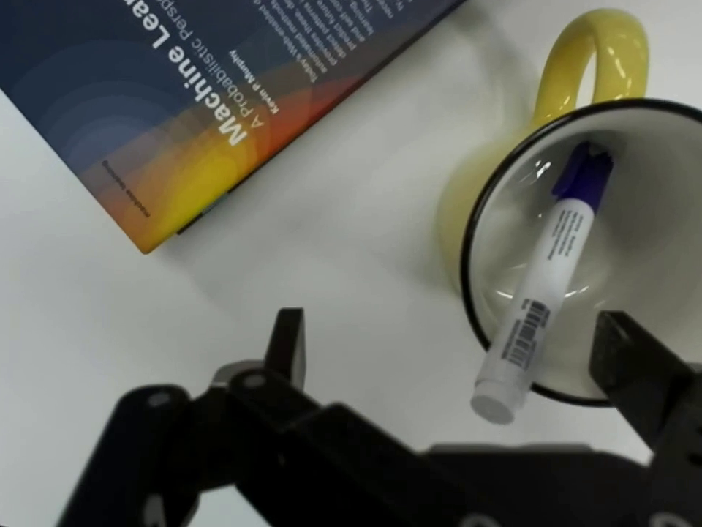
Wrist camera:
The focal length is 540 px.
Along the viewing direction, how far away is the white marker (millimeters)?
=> 175 millimetres
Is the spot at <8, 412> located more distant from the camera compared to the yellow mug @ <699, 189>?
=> Yes
